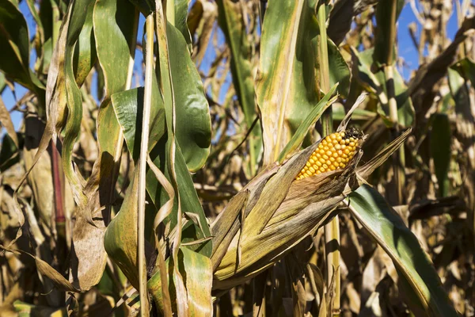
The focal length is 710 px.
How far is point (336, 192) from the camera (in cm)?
74.3
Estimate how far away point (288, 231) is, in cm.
71.9
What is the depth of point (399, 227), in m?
0.838
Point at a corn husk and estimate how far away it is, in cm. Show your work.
Pixel: (281, 213)
Edge pixels: (213, 262), (409, 129)
Apparent size = √((409 - 213)² + (262 - 129)²) = 237 px
Real size ≈ 24.0 cm
Depth = focal length × real size / apparent size = 710 × 24.0 / 237 = 71.9 cm
